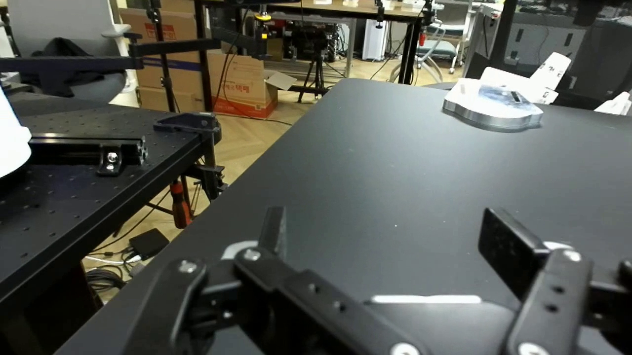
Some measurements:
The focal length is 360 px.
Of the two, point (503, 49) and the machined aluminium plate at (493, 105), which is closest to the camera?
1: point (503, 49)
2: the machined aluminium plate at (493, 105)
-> 2: the machined aluminium plate at (493, 105)
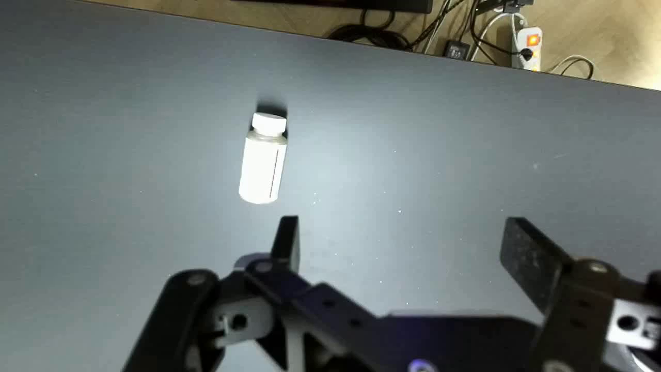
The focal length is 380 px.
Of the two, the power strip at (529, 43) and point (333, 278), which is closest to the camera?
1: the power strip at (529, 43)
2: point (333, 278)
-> 2: point (333, 278)
